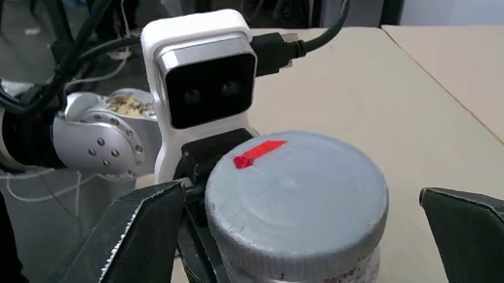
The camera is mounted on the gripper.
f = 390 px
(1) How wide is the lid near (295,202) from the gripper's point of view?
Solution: 4.9 centimeters
